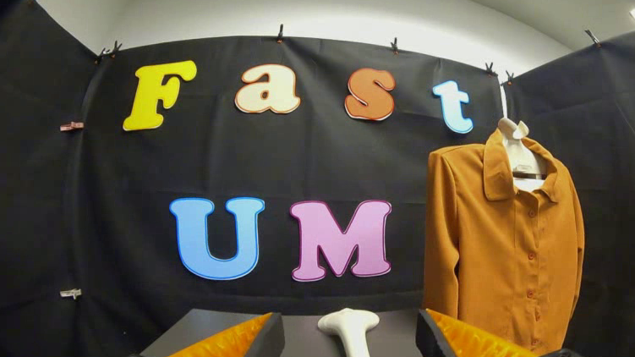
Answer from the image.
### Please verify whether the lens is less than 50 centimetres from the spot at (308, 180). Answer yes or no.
no

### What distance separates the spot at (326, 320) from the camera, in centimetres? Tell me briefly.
The spot at (326, 320) appears at a camera distance of 45 centimetres.

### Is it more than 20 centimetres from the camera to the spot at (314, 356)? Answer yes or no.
yes

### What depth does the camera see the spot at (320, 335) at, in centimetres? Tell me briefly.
The camera is separated from the spot at (320, 335) by 45 centimetres.

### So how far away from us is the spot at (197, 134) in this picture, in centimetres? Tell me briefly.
In camera coordinates, the spot at (197, 134) has a depth of 92 centimetres.

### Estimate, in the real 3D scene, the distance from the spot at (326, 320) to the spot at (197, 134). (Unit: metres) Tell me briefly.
The distance from the spot at (326, 320) to the spot at (197, 134) is 0.80 metres.

